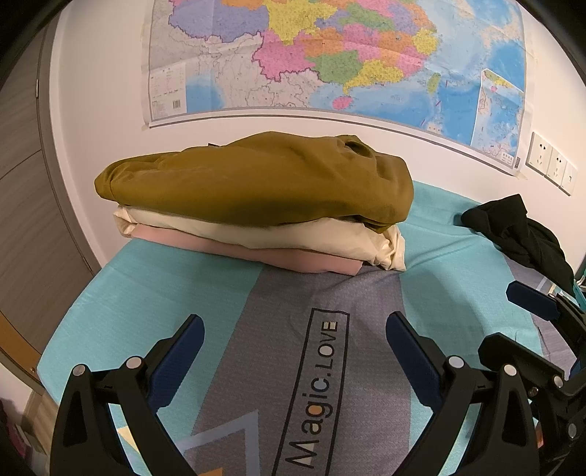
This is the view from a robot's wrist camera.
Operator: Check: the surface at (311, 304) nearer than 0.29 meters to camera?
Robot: Yes
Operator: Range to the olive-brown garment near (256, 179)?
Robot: In this image, the depth of the olive-brown garment near (256, 179) is roughly 0.21 meters.
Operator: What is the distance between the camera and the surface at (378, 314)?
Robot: Along the camera's viewing axis, the surface at (378, 314) is 0.20 meters out.
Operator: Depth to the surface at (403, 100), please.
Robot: The surface at (403, 100) lies at roughly 0.31 meters from the camera.
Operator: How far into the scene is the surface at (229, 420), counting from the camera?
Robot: The surface at (229, 420) appears at a camera distance of 0.12 meters.
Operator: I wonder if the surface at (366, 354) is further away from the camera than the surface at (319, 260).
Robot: No
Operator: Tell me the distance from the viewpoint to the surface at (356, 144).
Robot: The surface at (356, 144) sits 0.28 meters from the camera.
